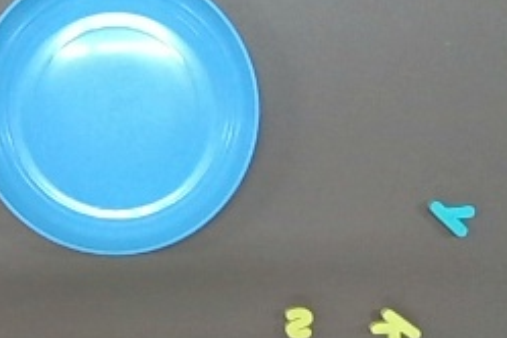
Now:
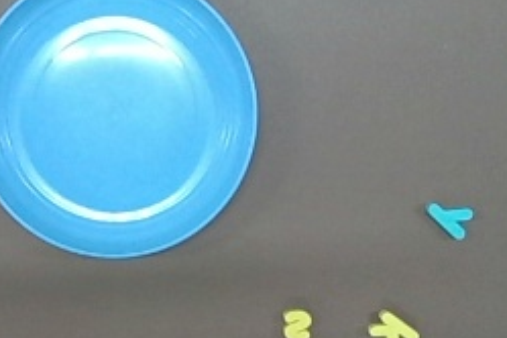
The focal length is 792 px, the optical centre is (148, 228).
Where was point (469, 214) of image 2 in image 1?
[471, 212]
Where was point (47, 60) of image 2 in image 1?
[49, 56]
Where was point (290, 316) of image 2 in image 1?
[291, 314]
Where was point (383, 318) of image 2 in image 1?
[385, 316]
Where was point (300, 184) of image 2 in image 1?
[302, 181]
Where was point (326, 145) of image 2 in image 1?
[328, 142]
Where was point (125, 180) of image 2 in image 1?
[126, 177]
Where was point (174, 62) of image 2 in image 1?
[175, 58]
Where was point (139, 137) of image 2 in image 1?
[140, 134]
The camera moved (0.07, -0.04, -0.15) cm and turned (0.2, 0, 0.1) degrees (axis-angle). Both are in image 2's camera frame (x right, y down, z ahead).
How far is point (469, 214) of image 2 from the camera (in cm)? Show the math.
Match in image 1: (471, 212)
Lens distortion: small
With the camera's turn undone = (471, 212) rotated by (-0.2, 0, -0.1) degrees = (471, 214)
Shift in x = 471 - 469 = 2 px, too small to triangulate
Depth ≈ 57.1 cm
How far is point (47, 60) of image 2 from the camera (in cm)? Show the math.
Match in image 1: (49, 56)
Lens distortion: small
With the camera's turn undone = (49, 56) rotated by (-0.2, 0, -0.1) degrees = (49, 59)
Shift in x = 49 - 47 = 2 px, too small to triangulate
Depth ≈ 54.9 cm
